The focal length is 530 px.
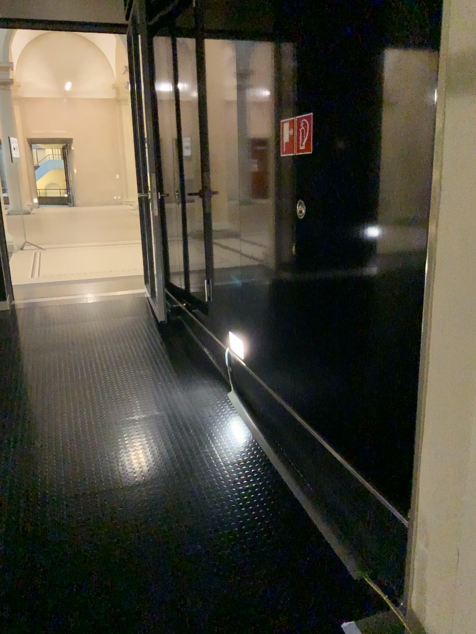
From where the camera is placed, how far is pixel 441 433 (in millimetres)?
1556

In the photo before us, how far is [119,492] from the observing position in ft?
7.80

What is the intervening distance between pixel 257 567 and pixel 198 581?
0.74ft

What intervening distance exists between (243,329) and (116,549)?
5.15ft

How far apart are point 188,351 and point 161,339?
40 cm

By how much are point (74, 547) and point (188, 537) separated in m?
0.45

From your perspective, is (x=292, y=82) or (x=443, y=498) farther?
(x=292, y=82)

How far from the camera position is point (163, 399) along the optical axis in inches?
128

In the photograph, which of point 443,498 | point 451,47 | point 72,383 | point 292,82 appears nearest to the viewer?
point 451,47

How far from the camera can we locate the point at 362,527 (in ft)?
6.61

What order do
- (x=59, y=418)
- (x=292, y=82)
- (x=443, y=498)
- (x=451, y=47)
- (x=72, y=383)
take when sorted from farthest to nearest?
(x=72, y=383)
(x=59, y=418)
(x=292, y=82)
(x=443, y=498)
(x=451, y=47)

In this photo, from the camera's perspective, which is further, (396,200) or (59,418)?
(59,418)

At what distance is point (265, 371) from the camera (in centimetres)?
293

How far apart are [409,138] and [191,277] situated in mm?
3221

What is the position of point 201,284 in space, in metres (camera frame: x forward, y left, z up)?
(4.51, 0.31, 0.22)

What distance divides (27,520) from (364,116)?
6.71ft

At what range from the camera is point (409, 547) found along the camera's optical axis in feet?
5.70

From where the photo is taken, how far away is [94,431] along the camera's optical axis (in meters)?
2.88

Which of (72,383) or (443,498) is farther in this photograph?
(72,383)

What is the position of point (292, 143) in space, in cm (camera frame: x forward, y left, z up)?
(217, -23, 68)

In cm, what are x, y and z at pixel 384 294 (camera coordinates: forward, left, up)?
(168, -47, 5)

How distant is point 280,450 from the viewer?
2686 millimetres

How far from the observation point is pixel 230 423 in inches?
117
